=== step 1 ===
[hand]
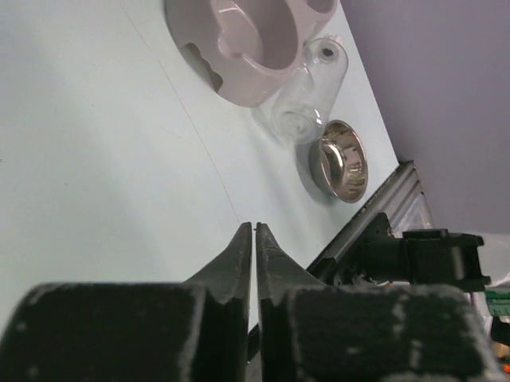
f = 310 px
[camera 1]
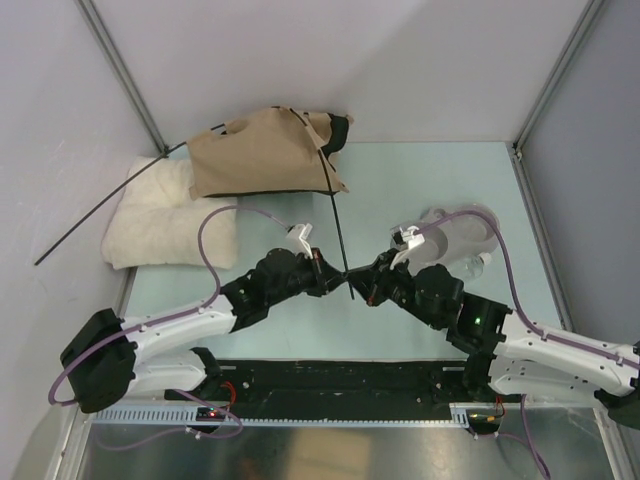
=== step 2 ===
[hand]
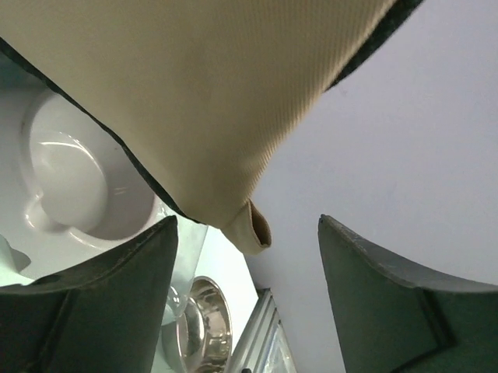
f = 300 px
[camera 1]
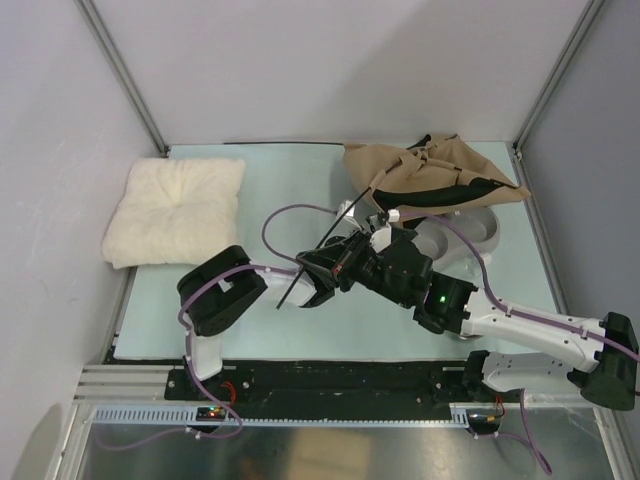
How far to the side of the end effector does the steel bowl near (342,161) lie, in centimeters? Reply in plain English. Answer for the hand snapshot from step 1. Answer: The lateral offset of the steel bowl near (342,161) from the gripper fingertips is 13.1 cm right.
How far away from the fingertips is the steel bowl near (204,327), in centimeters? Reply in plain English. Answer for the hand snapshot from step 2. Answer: The gap from the gripper tips to the steel bowl near (204,327) is around 28.5 cm.
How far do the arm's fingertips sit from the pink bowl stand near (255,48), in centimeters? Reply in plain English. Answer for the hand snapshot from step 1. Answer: The Euclidean distance from the gripper fingertips to the pink bowl stand near (255,48) is 31.5 cm.
